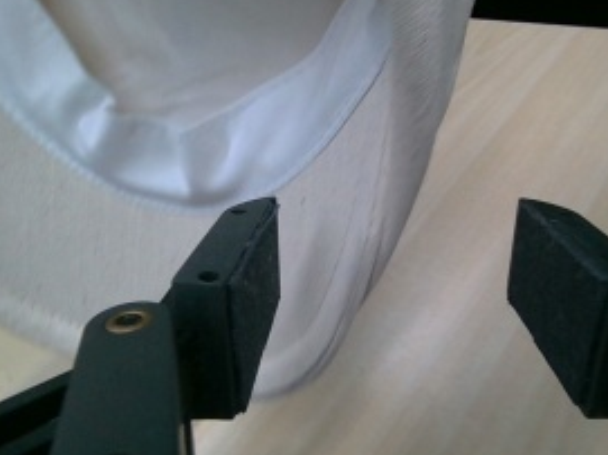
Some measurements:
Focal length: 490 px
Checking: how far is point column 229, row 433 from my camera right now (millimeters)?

242

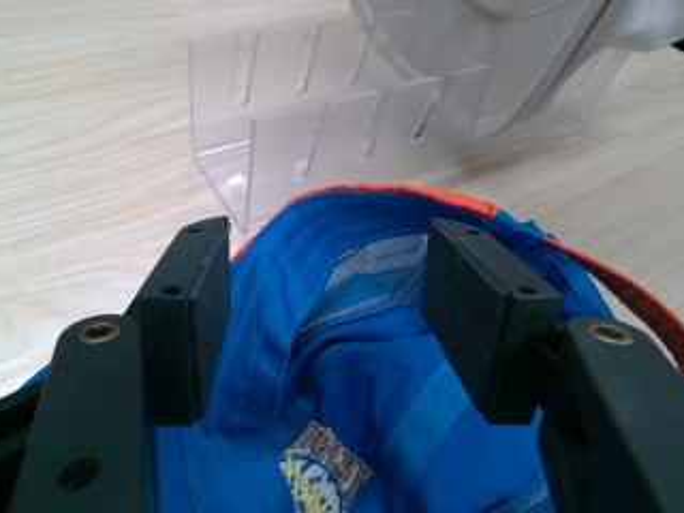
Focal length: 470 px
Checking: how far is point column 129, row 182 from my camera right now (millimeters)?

239

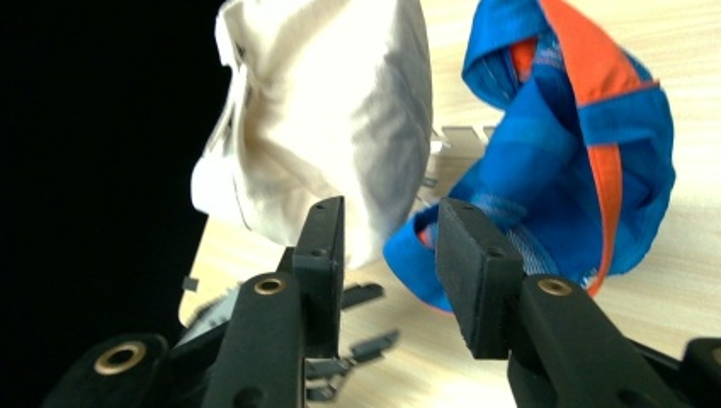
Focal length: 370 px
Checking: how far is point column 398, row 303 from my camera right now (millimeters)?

380

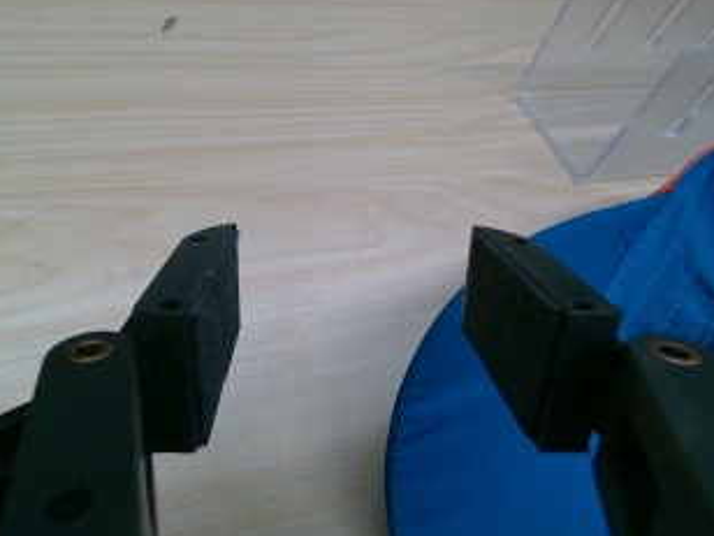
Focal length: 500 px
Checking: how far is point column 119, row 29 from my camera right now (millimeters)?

239

